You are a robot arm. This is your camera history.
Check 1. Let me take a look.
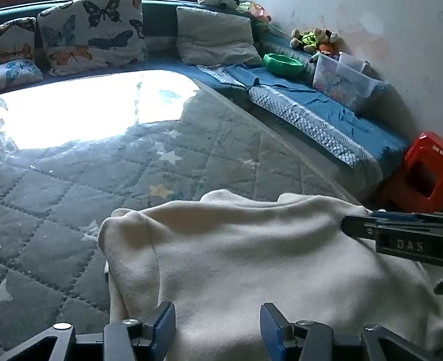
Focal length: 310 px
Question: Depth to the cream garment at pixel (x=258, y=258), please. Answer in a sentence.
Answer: The camera is 8.2 inches from the cream garment at pixel (x=258, y=258).

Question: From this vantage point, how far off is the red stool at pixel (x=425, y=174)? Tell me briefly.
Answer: Somewhere near 55.8 inches.

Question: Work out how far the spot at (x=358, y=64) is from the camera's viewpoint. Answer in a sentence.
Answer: It's 65.4 inches away.

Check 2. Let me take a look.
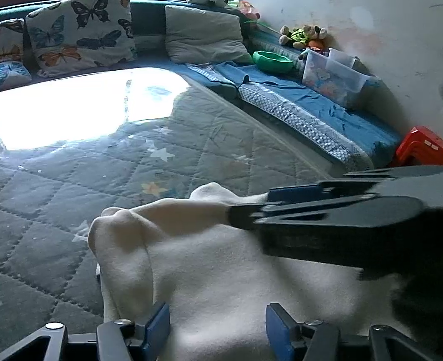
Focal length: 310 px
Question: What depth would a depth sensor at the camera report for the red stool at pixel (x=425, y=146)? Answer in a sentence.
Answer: The camera is 52.4 inches from the red stool at pixel (x=425, y=146).

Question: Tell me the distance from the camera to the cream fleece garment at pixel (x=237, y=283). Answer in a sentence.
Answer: I'd say 7.2 inches.

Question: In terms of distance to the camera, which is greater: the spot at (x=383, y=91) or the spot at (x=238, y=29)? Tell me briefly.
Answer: Looks like the spot at (x=238, y=29).

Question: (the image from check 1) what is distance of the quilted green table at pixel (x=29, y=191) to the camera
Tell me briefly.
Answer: 9.6 inches from the camera.

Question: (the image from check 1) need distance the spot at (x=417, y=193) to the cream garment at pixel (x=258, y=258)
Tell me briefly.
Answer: Approximately 61.4 inches.

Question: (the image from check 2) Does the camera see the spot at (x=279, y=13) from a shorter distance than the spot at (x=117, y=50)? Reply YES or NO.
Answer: NO

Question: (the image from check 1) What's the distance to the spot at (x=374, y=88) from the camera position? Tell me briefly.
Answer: Approximately 63.5 inches.

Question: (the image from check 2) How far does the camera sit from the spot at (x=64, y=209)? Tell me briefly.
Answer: 8.9 inches or so.

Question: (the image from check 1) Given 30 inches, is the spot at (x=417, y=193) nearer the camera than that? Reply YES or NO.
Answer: NO

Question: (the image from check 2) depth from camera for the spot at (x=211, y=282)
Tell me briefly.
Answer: Roughly 7.0 inches.

